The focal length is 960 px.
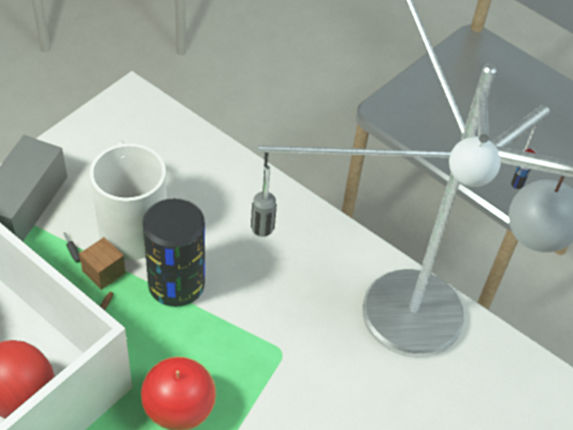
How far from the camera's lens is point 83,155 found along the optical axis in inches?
48.10

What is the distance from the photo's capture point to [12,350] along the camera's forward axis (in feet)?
3.101

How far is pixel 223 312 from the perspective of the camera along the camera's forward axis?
42.87 inches

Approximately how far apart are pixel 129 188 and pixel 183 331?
19.4 centimetres

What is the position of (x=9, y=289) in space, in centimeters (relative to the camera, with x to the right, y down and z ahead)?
(-31.5, 8.5, 108.4)

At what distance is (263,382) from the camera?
1036mm

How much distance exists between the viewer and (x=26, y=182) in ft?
3.666

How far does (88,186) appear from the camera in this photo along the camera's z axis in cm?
119.1

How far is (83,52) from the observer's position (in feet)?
8.860

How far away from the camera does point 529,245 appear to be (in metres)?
0.879

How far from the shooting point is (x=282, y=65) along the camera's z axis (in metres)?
2.720

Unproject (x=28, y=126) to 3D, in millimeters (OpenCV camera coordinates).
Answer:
(-675, -232, 2512)

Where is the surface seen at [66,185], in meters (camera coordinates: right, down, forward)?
(-0.273, -0.037, 1.189)

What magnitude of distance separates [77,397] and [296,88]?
5.990 ft

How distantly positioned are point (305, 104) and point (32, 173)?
156.2 cm
